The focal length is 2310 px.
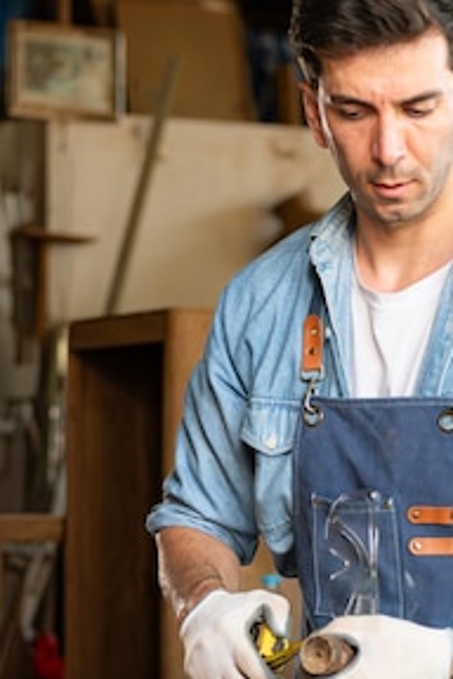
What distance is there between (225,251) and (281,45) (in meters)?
2.31

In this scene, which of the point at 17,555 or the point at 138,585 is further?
the point at 17,555

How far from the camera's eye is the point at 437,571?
2560mm

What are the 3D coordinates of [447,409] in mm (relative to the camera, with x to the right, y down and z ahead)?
(246, 78, 2579)

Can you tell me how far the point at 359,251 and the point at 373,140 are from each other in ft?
0.71

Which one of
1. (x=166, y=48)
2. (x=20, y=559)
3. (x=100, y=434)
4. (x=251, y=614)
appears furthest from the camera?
(x=166, y=48)

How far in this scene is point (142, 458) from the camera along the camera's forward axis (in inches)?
216

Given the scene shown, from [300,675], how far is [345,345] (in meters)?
0.48

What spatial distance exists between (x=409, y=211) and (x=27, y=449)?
6249 mm

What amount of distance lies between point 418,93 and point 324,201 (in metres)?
6.41

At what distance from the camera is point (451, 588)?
256cm

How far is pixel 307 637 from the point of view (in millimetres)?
2368

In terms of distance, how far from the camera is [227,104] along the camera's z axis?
9665 mm

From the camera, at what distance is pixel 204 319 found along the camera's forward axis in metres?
4.98

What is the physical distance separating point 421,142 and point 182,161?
6.36m

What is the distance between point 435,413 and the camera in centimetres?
259

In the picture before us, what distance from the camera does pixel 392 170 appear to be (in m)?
2.58

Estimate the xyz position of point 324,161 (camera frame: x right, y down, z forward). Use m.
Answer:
(0.39, -0.70, 9.18)

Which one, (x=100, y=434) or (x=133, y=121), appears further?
(x=133, y=121)

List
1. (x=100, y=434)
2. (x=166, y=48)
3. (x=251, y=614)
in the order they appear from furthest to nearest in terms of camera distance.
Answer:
1. (x=166, y=48)
2. (x=100, y=434)
3. (x=251, y=614)

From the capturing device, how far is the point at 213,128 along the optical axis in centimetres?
899

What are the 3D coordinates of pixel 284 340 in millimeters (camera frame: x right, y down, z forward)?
(69, 1, 2746)

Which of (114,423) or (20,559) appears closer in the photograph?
(114,423)
